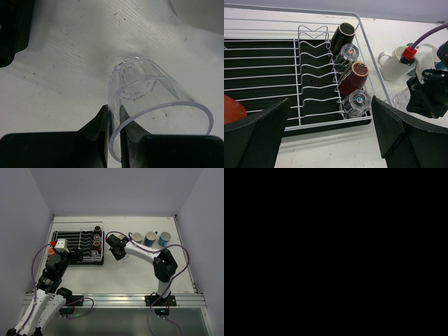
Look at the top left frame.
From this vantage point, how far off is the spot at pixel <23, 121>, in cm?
22 centimeters.
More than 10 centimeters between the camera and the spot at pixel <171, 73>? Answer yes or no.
Yes.
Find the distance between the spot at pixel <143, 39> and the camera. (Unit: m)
0.18 meters.
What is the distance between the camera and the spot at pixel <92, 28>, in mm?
165 millimeters.
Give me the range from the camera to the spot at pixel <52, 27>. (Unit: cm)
16 centimeters.
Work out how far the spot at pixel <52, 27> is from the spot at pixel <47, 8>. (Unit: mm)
20 millimeters.
